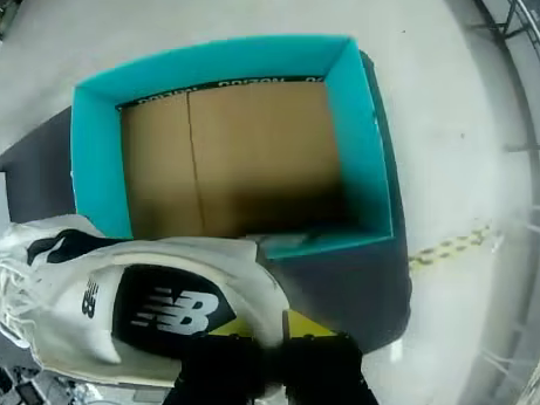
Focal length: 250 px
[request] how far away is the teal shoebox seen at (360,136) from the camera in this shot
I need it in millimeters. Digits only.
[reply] 329
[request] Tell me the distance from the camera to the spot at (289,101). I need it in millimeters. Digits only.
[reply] 416
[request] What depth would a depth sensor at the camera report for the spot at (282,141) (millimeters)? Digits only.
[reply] 419
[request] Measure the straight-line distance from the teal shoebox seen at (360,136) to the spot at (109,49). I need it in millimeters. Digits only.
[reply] 1264
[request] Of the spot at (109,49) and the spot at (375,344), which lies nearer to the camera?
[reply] spot at (375,344)
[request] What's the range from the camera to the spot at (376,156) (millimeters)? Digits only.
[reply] 294
